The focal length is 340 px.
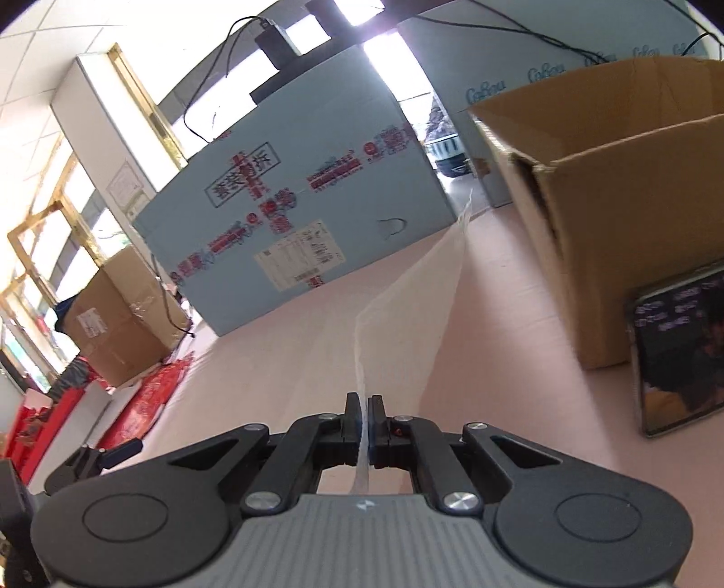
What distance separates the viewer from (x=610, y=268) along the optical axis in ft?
0.381

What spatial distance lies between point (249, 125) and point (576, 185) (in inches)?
17.17

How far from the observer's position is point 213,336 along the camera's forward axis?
641mm

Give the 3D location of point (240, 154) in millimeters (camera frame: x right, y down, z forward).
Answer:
(-176, -236, 416)

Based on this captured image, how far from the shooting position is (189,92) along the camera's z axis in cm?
191.5

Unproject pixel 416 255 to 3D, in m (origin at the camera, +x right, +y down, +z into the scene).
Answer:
(0.068, -0.085, 0.429)

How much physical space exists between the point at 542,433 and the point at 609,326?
0.232ft

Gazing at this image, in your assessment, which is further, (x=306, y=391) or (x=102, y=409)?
(x=102, y=409)

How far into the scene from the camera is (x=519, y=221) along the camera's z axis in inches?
14.21

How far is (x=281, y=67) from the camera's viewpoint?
355mm

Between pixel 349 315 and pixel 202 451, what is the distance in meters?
0.333

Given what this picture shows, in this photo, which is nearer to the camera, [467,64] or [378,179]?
[467,64]

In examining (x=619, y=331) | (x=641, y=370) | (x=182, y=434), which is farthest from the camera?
(x=182, y=434)

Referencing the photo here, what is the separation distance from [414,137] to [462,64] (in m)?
0.120

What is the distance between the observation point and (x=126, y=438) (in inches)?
18.85

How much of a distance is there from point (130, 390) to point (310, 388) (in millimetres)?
661

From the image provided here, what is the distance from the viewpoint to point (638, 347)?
0.115m

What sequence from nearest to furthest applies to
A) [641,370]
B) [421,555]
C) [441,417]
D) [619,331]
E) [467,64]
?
[421,555]
[641,370]
[619,331]
[441,417]
[467,64]

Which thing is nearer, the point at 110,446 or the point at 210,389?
the point at 210,389

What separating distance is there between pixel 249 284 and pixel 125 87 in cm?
244.6

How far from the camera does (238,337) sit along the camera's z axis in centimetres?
55.5

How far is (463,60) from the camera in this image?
0.308m

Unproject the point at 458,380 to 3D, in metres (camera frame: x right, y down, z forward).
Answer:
(0.068, 0.042, 0.236)
